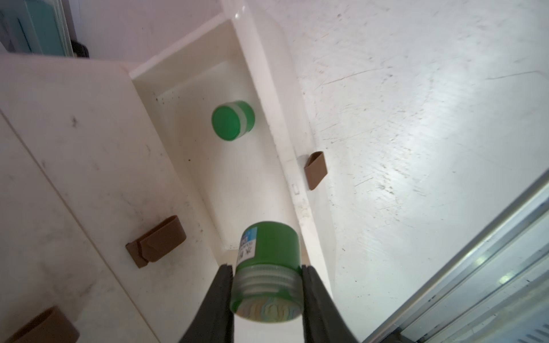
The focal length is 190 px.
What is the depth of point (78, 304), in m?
0.106
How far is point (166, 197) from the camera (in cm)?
16.0
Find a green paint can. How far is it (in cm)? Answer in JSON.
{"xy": [267, 283], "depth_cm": 7.4}
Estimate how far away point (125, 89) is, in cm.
14.3
